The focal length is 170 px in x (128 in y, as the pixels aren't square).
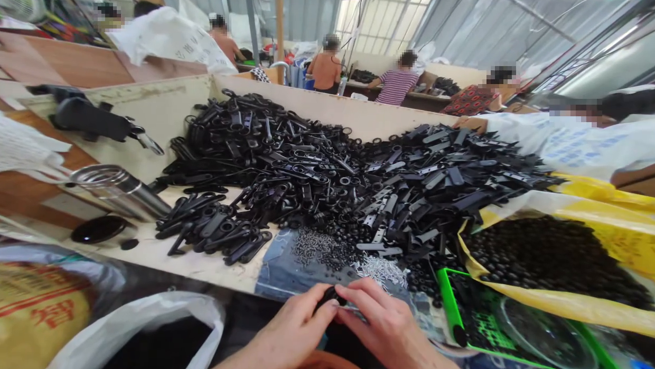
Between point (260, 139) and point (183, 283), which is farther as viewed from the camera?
point (183, 283)

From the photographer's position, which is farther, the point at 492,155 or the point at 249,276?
the point at 492,155

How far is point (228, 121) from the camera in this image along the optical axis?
16.25 inches

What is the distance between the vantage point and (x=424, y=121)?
514 mm

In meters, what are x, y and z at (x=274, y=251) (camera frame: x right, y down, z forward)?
(-0.120, 0.199, 0.367)

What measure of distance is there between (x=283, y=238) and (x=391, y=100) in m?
2.257

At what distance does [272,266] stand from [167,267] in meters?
0.201

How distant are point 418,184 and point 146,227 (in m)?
0.680

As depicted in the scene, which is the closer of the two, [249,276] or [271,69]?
[249,276]

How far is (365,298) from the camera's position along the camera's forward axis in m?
0.224

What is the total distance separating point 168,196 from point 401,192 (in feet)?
2.076

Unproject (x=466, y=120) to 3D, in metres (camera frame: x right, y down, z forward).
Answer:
(0.386, -0.237, 0.508)

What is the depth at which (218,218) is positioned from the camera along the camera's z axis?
1.119 ft

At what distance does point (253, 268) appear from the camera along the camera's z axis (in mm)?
332

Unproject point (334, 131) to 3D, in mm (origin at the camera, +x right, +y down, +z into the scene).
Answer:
(22, -226, 547)

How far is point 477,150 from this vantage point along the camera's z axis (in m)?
0.446

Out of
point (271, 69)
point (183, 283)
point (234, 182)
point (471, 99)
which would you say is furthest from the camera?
point (471, 99)

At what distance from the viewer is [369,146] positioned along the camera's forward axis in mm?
595

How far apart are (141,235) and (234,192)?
0.227 meters

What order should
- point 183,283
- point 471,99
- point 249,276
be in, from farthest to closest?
point 471,99, point 183,283, point 249,276

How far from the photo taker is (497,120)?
500mm

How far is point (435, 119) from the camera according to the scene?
509mm

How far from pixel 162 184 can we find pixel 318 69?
7.048 ft
